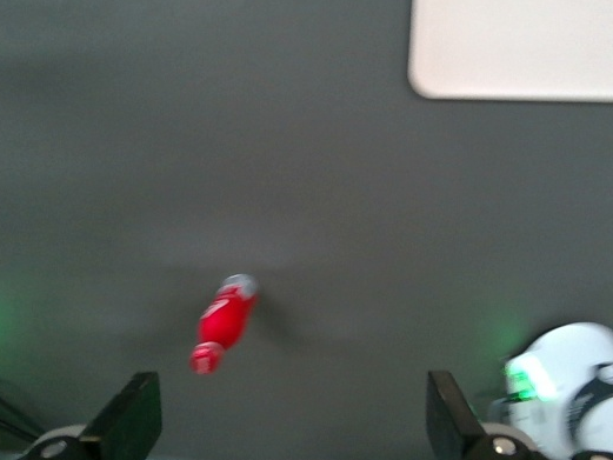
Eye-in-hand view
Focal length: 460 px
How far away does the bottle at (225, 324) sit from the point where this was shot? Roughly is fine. It's about 547 mm away.
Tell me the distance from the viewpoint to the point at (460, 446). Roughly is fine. The camera is 101 mm from the point at (460, 446).
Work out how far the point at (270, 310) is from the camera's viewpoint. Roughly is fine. Approximately 680 mm.
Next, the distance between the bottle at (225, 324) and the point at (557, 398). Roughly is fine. It's about 446 mm.
